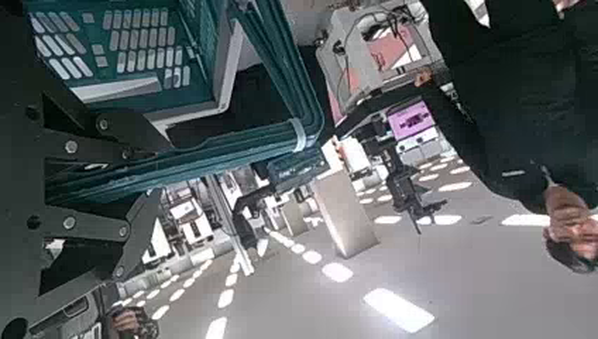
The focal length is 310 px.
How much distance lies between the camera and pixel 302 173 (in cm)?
252.3

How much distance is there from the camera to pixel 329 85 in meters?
2.483

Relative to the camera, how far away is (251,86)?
2.366 m

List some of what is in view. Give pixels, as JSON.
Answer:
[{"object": "handle", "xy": [212, 149]}]

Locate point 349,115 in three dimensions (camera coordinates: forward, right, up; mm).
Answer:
(2186, 344, 414)

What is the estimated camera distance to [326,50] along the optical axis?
233.5 centimetres

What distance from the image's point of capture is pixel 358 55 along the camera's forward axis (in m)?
2.018

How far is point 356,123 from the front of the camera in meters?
2.134

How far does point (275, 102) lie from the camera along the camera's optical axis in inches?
93.58

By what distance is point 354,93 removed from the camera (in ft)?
7.177

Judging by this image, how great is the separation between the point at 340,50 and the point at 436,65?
661mm

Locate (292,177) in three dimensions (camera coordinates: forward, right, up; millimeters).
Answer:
(2494, -67, -34)
